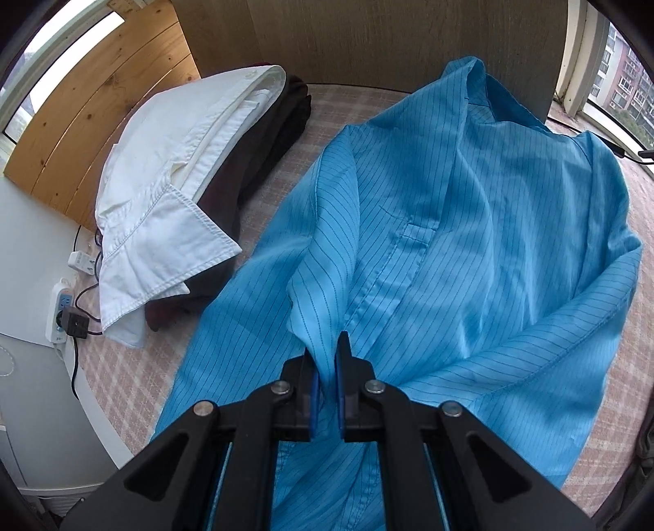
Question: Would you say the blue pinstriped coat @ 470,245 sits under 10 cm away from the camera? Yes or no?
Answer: no

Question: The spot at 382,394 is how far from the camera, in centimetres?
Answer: 7.2 cm

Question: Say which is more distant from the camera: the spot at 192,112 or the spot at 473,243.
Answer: the spot at 192,112

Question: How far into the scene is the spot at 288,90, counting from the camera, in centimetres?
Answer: 21.1 cm

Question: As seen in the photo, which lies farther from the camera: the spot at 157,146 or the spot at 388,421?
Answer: the spot at 157,146

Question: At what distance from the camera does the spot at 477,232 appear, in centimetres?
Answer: 14.3 cm

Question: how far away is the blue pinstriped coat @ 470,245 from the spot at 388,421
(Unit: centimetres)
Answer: 12.5 cm

